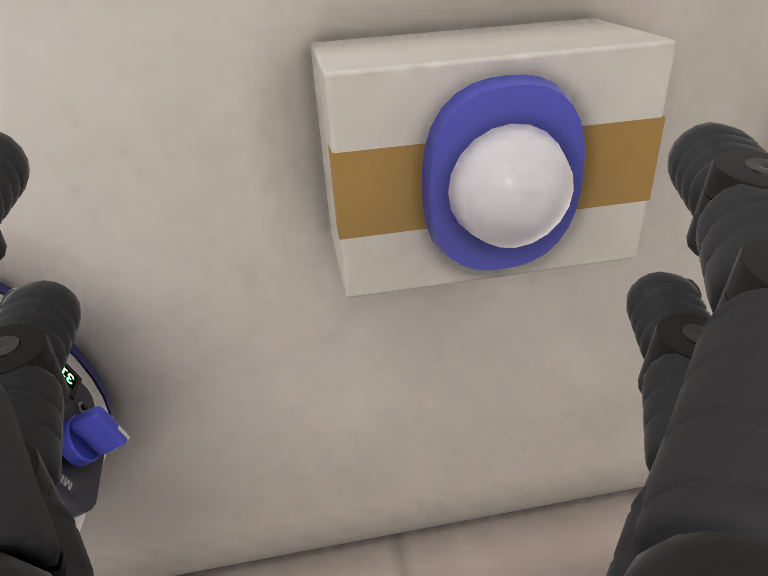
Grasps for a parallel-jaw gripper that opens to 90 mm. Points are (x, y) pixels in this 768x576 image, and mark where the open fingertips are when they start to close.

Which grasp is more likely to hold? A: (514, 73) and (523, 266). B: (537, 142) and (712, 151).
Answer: A

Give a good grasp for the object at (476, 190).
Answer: [[407, 193], [597, 182]]

